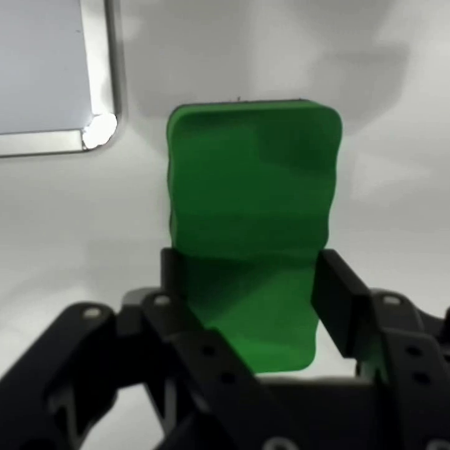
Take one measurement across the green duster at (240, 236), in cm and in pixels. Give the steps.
Actual size ~ 5.6 cm
Opposite edges: (171, 238), (328, 235)
Size in pixels = sqrt((328 - 171)**2 + (238 - 235)**2) = 157 px
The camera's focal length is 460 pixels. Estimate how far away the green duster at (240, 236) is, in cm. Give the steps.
Distance from the camera = focal length * actual size / size in pixels = 460 * 5.6 / 157 = 16.4 cm
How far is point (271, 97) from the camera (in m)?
0.239
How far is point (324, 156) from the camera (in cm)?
15.3
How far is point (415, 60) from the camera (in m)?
0.232
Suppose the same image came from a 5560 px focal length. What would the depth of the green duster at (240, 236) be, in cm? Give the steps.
Distance from the camera = focal length * actual size / size in pixels = 5560 * 5.6 / 157 = 198.3 cm
